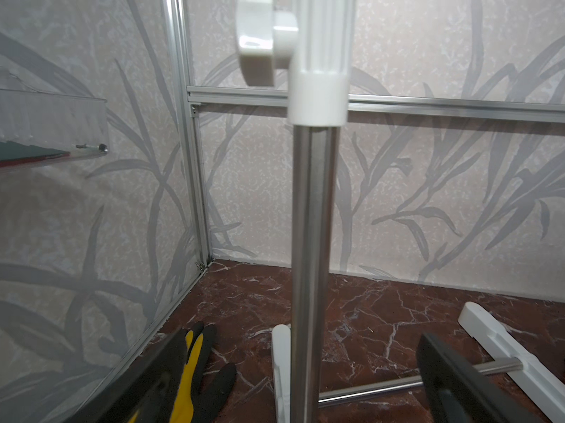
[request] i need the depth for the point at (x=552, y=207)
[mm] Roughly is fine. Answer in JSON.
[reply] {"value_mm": 483}
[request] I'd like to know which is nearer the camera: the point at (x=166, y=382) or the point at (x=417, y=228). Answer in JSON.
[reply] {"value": "point at (x=166, y=382)"}
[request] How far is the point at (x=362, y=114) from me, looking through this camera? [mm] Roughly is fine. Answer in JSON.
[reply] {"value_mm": 502}
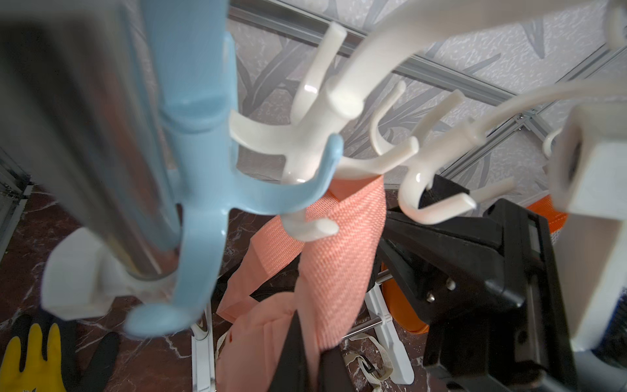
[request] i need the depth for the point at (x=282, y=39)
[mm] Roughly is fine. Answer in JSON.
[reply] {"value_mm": 361}
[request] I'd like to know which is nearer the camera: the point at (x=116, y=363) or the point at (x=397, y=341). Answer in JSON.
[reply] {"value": "point at (x=116, y=363)"}
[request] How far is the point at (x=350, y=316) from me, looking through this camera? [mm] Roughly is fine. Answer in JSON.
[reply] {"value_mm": 73}
